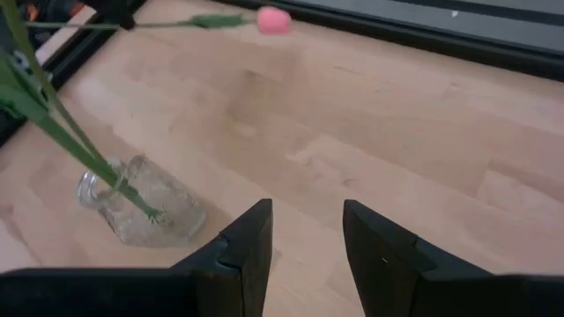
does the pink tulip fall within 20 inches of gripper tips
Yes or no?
yes
